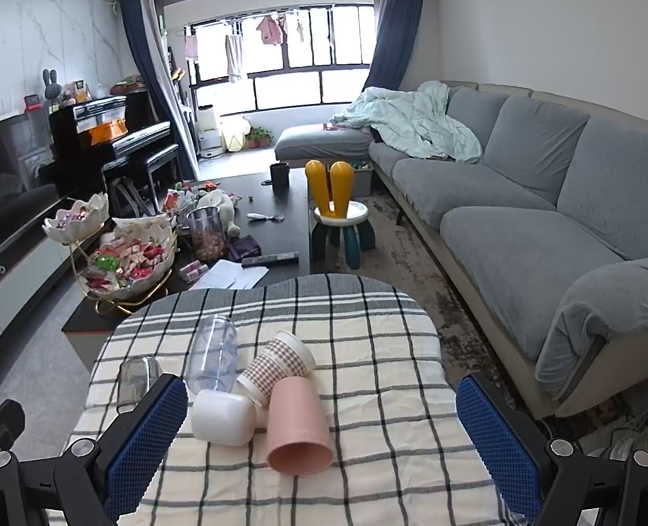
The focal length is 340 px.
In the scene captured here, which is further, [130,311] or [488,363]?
[488,363]

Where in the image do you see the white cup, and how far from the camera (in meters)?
(223, 417), 0.339 meters

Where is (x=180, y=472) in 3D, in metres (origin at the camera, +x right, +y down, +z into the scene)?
(-0.175, 0.251, 0.321)

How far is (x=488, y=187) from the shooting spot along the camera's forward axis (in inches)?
52.79

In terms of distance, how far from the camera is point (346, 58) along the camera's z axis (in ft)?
13.190

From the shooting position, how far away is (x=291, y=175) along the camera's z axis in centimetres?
163.8

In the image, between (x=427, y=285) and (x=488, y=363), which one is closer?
(x=488, y=363)

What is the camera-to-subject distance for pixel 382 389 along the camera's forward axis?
42.6cm

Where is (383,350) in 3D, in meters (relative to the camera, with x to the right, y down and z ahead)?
(0.089, 0.131, 0.487)

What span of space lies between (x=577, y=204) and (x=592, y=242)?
24.3 centimetres

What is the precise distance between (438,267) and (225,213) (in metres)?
1.013

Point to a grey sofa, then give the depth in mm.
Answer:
(562, 213), 1154 mm

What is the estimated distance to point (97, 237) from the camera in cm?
197.0

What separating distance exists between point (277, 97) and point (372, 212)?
3.046 m

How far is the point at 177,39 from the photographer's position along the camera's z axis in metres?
3.264

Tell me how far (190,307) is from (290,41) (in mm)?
4284

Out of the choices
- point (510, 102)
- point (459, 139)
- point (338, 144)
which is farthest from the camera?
point (338, 144)

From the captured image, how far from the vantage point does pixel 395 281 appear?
4.895 ft

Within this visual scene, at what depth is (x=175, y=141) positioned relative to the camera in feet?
9.804

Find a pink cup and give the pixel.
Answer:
(298, 425)
